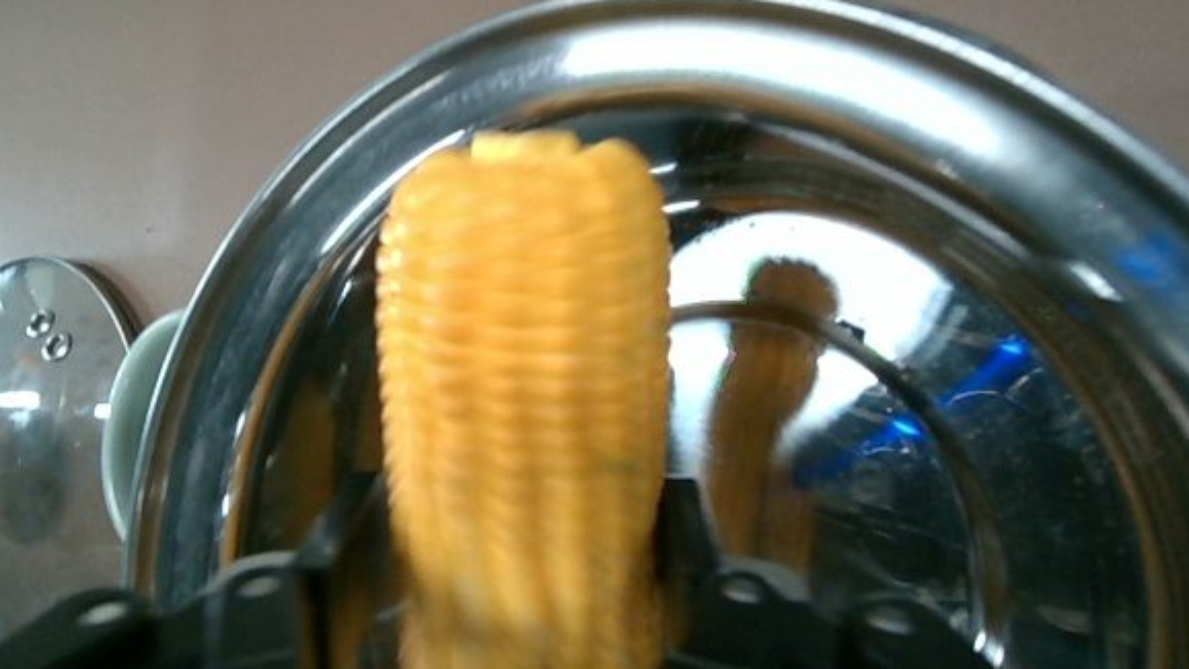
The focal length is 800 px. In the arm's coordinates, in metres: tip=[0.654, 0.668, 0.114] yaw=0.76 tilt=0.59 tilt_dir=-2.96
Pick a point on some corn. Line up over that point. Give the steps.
Corn: at (521, 350)
Where the gripper would land: (526, 517)
Error right in the image ≈ 0.021 m
Error up in the image ≈ 0.032 m
Image right, in the arm's axes = (cos(yaw), sin(yaw)) = (cos(0.76), sin(0.76)) = (0.725, 0.689)
Image up, in the arm's axes = (-sin(yaw), cos(yaw)) = (-0.689, 0.725)
Move = error right × image right + error up × image up = 0.021 × (0.725, 0.689) + 0.032 × (-0.689, 0.725) = (-0.007, 0.038) m
New position = tip + move = (0.654, 0.668) + (-0.007, 0.038) = (0.647, 0.706) m
Length of the move = √((-0.007)² + 0.038²) = 0.039 m
Already lined up (within 0.02 m)? 0.039 ≥ 0.02, so no
